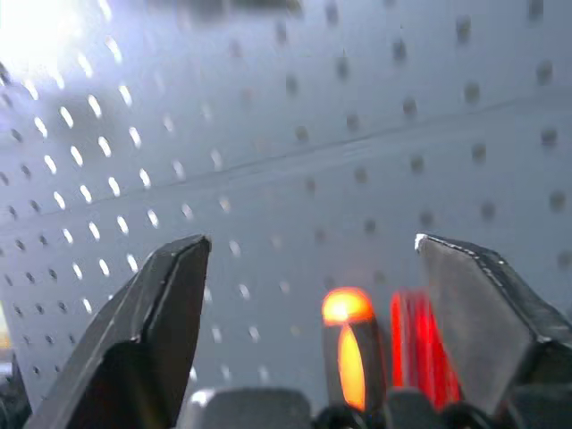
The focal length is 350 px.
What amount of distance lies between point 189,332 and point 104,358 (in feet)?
0.070

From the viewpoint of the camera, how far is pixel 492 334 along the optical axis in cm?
7.0

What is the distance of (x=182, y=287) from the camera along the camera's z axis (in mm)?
77

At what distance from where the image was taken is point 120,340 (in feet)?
0.200

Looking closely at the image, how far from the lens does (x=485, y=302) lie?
0.073m

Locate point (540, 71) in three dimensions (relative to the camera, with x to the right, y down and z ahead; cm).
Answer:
(11.4, -6.5, 15.6)

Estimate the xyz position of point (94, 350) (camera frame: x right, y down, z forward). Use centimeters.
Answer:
(-3.3, 2.3, 6.0)

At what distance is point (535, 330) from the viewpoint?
6.1 cm

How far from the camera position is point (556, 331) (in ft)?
0.197

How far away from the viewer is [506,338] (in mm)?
67

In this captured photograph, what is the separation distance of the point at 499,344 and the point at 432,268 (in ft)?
0.097

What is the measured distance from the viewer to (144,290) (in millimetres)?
70

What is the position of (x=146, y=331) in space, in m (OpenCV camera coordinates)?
(-0.025, 0.021, 0.063)

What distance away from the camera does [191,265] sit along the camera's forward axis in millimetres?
83
